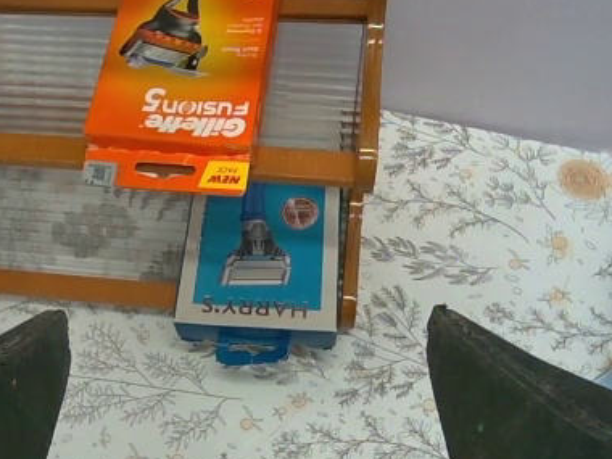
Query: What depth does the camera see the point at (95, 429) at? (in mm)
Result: About 459 millimeters
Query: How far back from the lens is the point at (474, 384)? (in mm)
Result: About 121 millimeters
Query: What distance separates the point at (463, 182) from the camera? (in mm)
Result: About 554 millimeters
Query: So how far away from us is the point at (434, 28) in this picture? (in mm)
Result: About 502 millimeters
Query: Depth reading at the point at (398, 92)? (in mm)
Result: About 575 millimeters
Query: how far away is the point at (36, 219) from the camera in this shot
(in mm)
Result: About 537 millimeters
